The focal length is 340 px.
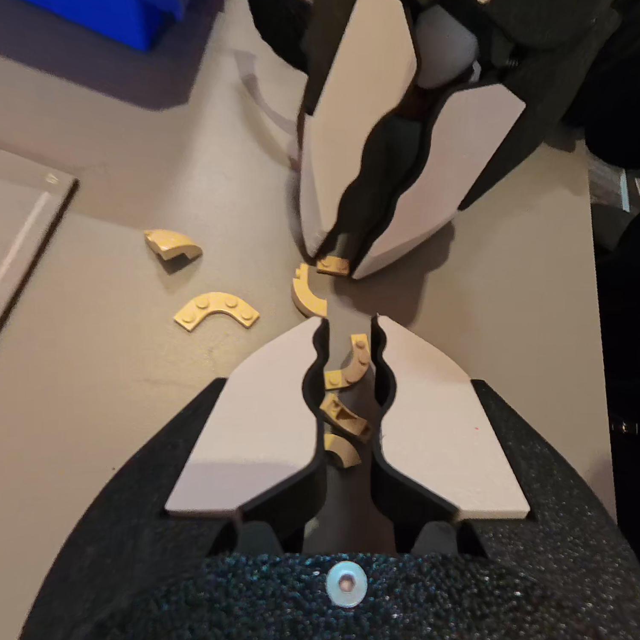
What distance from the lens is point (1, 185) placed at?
5.61 inches

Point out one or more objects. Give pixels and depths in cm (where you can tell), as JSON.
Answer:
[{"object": "smooth arch", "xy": [307, 295], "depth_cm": 15.7}, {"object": "studded quarter-ring", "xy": [216, 310]}, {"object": "curved plate", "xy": [352, 365], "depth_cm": 15.8}]

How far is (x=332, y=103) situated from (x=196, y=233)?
76 millimetres

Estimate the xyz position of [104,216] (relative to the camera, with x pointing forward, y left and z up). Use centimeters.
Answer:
(15.2, 8.5, 4.0)

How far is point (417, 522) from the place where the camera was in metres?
0.06

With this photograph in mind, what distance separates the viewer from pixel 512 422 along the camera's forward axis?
7.5 cm

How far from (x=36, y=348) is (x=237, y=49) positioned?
0.17 meters

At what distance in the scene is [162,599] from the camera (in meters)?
0.05

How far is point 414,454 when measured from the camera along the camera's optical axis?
0.226ft

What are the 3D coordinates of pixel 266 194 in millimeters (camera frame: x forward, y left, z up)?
(176, 24, 59)

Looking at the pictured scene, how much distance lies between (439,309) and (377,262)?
0.05m

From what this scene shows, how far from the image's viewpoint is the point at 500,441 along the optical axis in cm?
7.0

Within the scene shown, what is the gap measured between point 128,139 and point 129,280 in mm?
65

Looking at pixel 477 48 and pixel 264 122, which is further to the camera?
pixel 264 122

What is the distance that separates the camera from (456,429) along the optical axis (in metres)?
0.07

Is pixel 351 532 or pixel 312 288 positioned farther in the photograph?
pixel 312 288

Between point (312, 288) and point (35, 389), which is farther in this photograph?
point (312, 288)

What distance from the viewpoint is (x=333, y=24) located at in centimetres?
12.0
